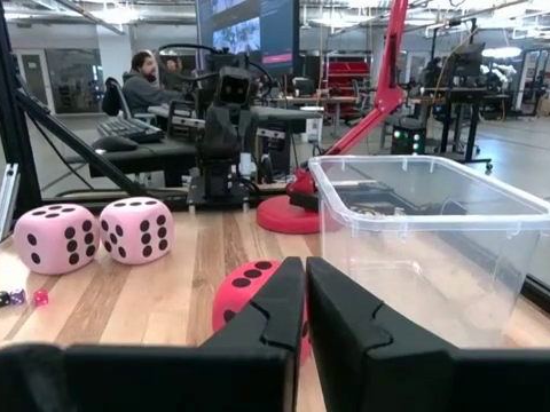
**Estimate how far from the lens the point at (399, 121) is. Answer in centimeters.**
approximately 471.1 centimeters

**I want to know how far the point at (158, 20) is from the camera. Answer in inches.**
approximately 188.8 inches

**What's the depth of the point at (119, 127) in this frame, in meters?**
approximately 1.243 meters

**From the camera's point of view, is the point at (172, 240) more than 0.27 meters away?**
yep

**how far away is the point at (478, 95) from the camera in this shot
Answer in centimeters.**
approximately 416.1 centimeters

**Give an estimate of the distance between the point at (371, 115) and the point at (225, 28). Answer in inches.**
approximately 31.7 inches

